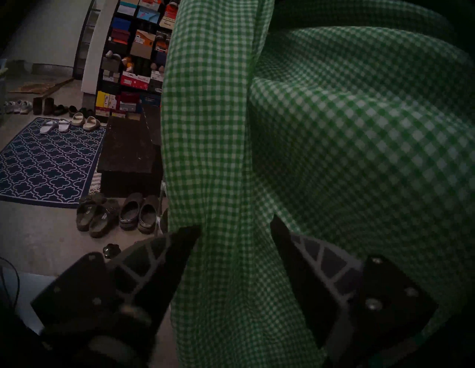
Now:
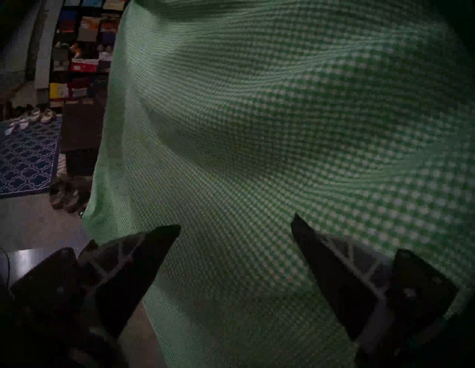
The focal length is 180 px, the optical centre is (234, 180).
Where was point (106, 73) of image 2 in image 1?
[157, 93]
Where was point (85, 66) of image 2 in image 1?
[135, 81]
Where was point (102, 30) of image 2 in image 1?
[156, 48]
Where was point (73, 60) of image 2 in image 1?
[124, 73]
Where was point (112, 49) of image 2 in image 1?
[164, 69]
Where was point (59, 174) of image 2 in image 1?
[91, 191]
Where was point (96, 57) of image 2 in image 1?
[148, 75]
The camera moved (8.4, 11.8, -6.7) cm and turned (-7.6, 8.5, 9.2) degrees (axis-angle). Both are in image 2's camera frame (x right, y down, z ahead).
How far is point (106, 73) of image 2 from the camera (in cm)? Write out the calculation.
In image 1: (157, 93)
Lens distortion: too large to triangulate
Depth ≈ 167.1 cm
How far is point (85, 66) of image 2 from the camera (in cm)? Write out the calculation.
In image 1: (135, 81)
Lens distortion: too large to triangulate
Depth ≈ 145.6 cm
